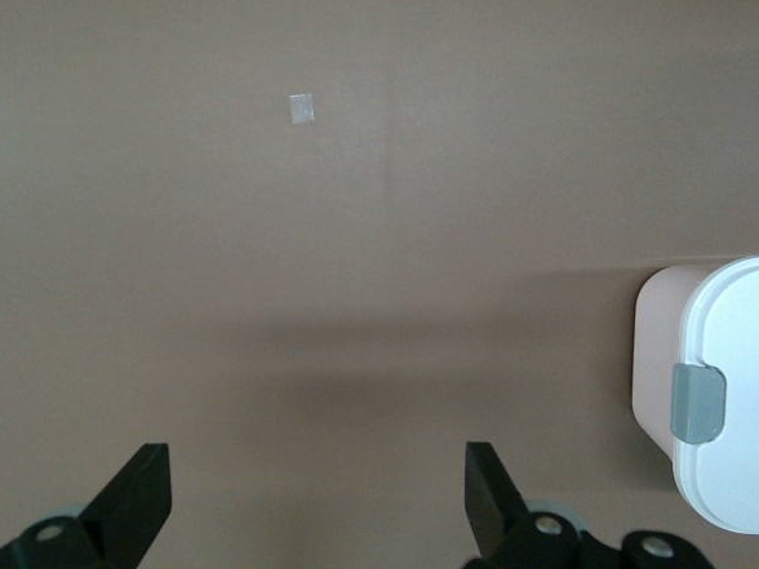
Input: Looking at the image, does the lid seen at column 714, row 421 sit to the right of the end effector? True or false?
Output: True
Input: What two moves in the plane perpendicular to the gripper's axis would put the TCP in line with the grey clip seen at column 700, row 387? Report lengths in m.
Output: Move 0.296 m to the right and 0.059 m down.
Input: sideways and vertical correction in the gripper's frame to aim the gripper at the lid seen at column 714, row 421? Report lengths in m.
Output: To center the lid seen at column 714, row 421 on the tool axis, the gripper moves 0.309 m to the right and 0.087 m down.
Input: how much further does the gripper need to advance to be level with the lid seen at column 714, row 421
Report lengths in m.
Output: Around 0.237 m to go.
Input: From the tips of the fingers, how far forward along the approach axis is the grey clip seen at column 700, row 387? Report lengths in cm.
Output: Roughly 23.7 cm.
